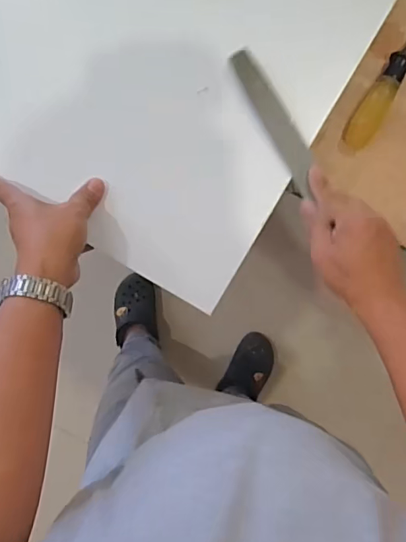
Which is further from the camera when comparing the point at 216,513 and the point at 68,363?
the point at 68,363

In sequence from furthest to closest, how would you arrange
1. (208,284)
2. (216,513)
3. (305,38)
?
(305,38), (208,284), (216,513)

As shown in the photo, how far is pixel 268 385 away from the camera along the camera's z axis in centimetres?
127.4

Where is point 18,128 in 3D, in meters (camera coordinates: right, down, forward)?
(-0.195, -0.152, 0.500)

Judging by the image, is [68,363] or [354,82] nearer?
[354,82]

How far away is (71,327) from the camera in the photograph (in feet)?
3.932

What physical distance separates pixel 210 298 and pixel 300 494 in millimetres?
227

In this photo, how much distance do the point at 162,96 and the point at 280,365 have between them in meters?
0.915

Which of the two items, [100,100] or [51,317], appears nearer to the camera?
[51,317]

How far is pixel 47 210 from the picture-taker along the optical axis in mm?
444

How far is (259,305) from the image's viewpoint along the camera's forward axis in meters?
1.280

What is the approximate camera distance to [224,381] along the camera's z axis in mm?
1197

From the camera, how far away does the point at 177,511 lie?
294 mm

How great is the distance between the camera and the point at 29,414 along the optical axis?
363 millimetres

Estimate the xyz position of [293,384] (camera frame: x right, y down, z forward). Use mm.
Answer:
(241, 299, 1260)

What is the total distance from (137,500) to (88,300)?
3.060 feet

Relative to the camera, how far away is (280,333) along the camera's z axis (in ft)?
4.187

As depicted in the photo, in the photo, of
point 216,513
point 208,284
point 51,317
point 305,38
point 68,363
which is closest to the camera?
point 216,513

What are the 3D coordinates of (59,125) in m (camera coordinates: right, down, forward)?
(-0.154, -0.157, 0.506)

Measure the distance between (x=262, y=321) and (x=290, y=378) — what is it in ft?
0.547

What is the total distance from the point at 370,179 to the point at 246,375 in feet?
2.539

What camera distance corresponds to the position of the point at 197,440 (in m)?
0.370

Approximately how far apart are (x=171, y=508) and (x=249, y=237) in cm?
27.8
